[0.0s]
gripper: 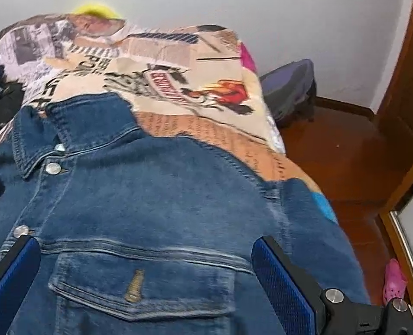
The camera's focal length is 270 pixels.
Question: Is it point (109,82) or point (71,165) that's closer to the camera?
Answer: point (71,165)

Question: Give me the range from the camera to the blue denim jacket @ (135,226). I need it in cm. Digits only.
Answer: 21.4

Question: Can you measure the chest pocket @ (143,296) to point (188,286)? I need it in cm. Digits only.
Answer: 3.2

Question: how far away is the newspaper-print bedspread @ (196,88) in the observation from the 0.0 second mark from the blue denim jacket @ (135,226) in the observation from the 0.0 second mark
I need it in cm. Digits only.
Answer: 43.7

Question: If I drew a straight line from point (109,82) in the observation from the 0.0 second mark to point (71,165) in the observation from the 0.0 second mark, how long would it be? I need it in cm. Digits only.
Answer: 20.2

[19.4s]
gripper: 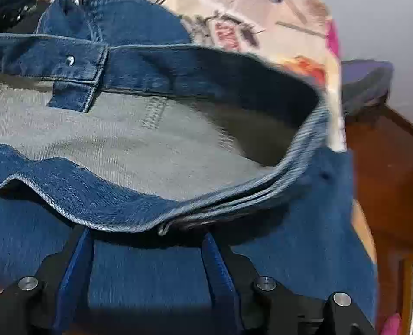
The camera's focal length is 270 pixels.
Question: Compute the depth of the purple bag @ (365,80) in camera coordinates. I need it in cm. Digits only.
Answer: 108.2

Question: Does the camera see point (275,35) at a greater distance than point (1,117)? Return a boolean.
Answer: True

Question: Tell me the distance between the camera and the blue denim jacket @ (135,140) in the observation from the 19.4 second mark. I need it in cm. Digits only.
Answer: 17.5

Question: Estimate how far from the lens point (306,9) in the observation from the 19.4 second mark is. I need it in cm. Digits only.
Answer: 53.2

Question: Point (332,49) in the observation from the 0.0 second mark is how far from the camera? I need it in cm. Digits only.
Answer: 155.0

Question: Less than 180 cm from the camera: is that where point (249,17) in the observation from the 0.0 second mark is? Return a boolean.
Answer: True

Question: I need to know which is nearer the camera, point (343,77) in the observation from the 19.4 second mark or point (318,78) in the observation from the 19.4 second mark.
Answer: point (318,78) in the observation from the 19.4 second mark

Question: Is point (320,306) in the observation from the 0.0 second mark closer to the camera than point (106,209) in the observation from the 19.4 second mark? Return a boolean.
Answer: True

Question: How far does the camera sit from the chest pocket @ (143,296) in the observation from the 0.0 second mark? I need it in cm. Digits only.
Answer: 15.8

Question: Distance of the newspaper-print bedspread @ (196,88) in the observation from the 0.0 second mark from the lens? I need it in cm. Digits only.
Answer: 58.5

